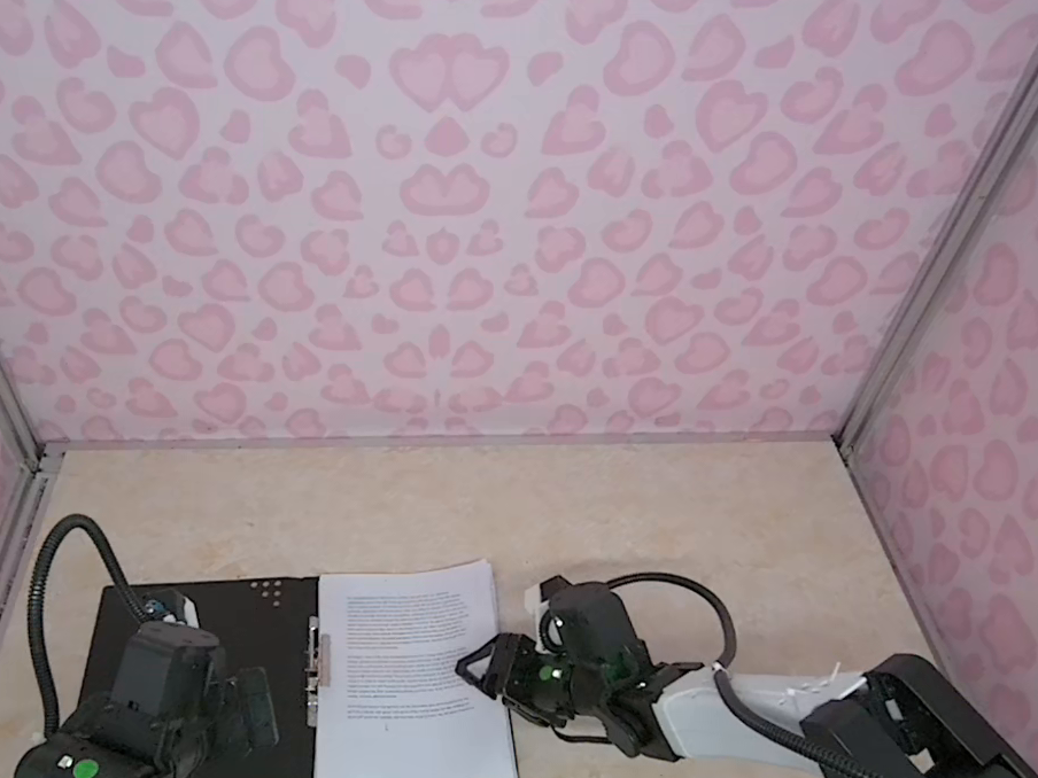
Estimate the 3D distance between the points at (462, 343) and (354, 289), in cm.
16.4
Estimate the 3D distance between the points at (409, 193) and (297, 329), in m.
0.231
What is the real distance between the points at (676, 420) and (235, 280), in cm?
65.3
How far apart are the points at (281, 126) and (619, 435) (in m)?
0.638
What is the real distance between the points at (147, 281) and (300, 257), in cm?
19.5
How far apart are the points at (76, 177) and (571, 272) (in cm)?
59.0
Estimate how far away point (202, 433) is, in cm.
126.3
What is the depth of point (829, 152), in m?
0.946
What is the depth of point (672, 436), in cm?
126.0
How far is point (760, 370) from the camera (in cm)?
117.6
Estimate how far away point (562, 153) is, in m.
0.951
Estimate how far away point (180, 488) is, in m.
1.202
